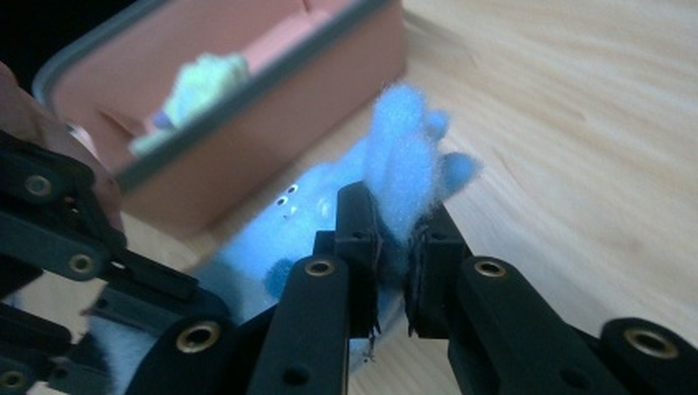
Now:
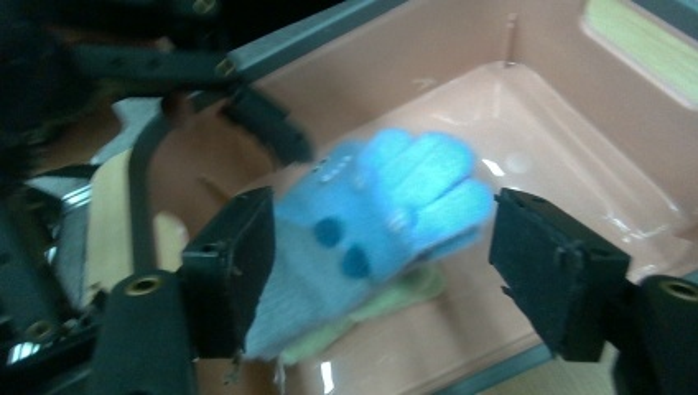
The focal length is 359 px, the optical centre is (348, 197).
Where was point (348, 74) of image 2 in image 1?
[192, 25]
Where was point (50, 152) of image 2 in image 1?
moved
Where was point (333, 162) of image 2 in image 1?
moved
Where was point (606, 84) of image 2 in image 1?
out of view
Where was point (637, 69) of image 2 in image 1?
out of view
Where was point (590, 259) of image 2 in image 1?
on the gripper
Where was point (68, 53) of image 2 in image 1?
moved
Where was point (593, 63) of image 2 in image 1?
out of view
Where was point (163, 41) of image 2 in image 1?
out of view
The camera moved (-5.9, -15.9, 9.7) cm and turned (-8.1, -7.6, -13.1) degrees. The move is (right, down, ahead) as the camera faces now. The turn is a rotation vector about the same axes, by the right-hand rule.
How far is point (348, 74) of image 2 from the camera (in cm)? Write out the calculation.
In image 1: (192, 25)
Lens distortion: small
Corrected for the turn = (192, 25) rotated by (8.1, 7.6, 13.1) degrees = (285, -61)
Parallax in y = -61 - 74 = -135 px
Pixels from centre = -61 - 197 = -258 px
Depth = (focal length * move down - pixels from centre * move ahead) / parallax = (359 * (-15.9) - (-258) * 9.7) / (-135) = (-5708.1 - (-2502.6)) / (-135) = -3205.5 / (-135) = 23.7 cm
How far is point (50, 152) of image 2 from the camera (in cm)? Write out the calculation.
In image 1: it moved, so can't triangulate
Estimated depth ~ 11.8 cm
